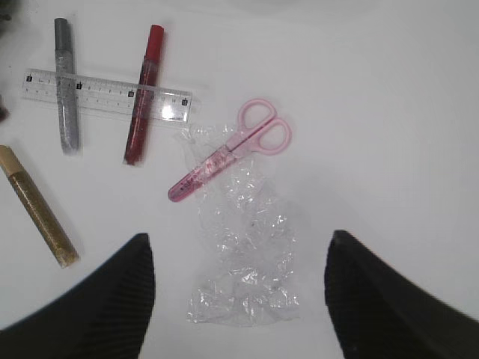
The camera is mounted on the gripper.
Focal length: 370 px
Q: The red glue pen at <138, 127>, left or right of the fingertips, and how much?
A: Probably 0.084 m left.
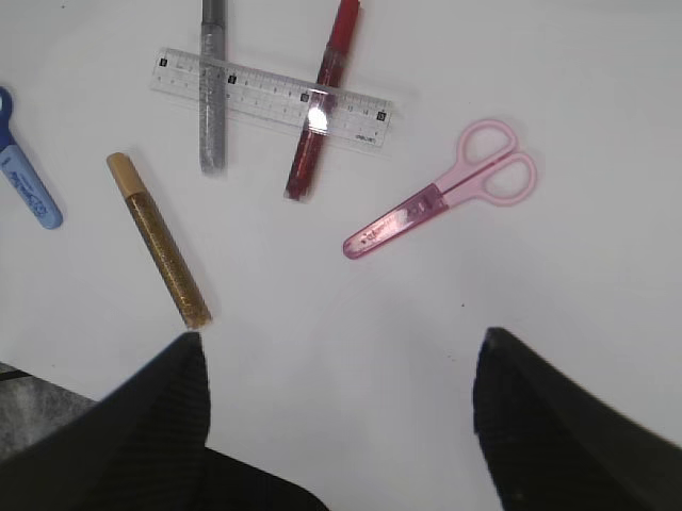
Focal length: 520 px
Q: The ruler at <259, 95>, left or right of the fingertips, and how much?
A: Probably 0.045 m left.
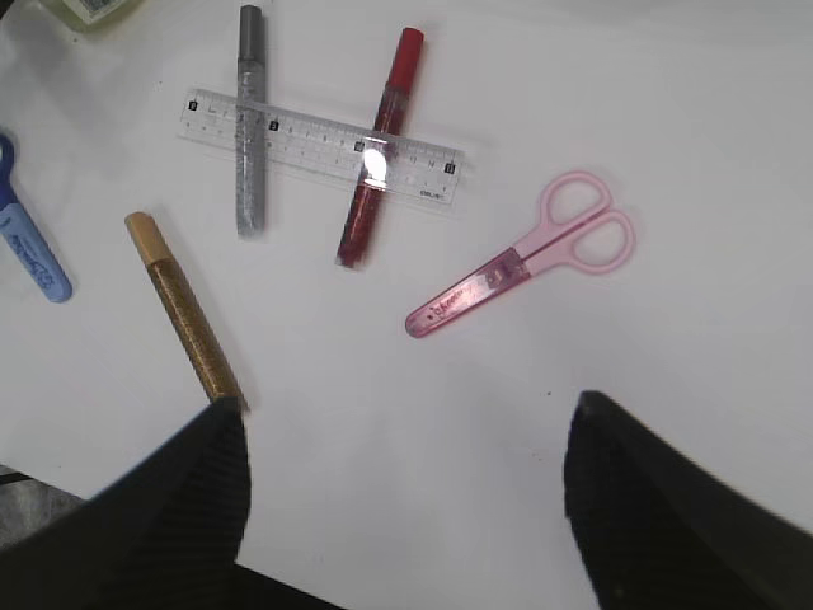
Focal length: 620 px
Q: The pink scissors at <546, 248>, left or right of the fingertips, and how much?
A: Probably 0.076 m right.
